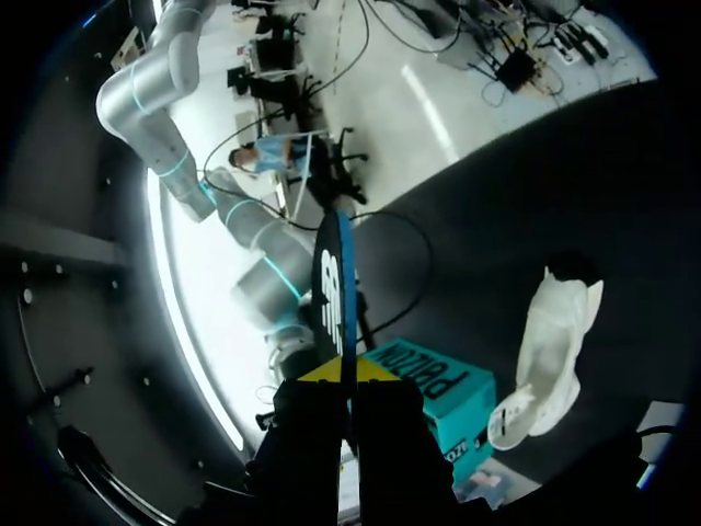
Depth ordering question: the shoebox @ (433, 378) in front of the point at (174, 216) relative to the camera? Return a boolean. True
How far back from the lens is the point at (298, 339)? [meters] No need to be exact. 0.33 meters
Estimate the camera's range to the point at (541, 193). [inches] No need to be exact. 8 inches
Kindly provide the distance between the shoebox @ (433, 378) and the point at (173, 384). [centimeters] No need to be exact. 338 centimeters
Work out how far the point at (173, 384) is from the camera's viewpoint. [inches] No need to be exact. 85 inches
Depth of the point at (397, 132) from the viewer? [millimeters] 1447 millimeters
